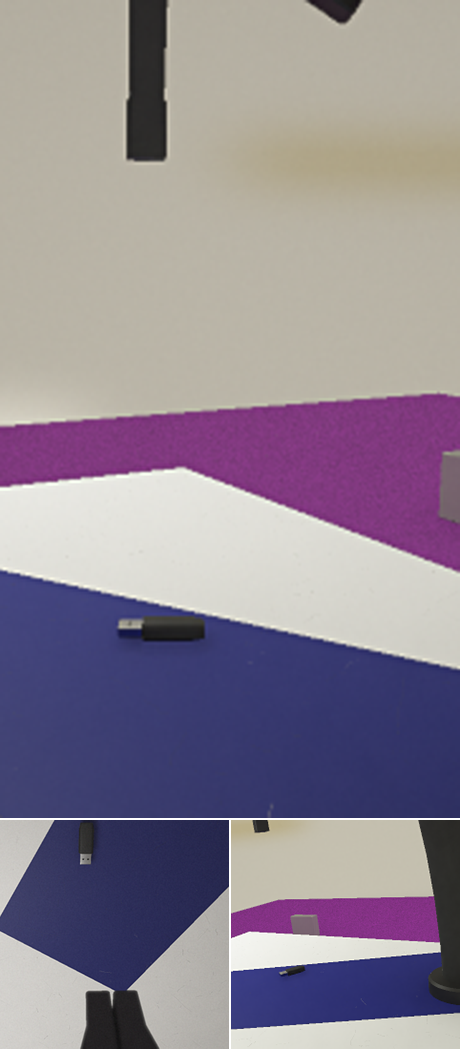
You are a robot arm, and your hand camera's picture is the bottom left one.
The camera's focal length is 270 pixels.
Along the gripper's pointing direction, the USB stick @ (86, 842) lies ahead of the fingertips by 22.5 centimeters.
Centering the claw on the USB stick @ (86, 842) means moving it 0.5 centimeters to the left and 1.3 centimeters up.
